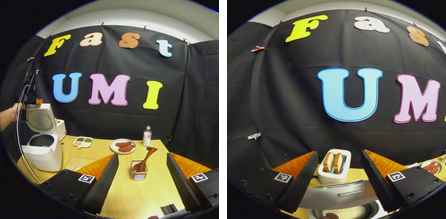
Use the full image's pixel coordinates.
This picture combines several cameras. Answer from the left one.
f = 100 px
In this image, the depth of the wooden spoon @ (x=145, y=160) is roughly 15 inches.
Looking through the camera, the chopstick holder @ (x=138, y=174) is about 14 inches away.
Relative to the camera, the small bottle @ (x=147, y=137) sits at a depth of 25 inches.
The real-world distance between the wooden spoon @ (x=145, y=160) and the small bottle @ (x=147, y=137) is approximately 11 inches.
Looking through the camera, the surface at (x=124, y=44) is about 30 inches away.
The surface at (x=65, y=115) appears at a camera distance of 36 inches.
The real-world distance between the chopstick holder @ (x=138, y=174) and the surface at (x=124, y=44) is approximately 45 inches.
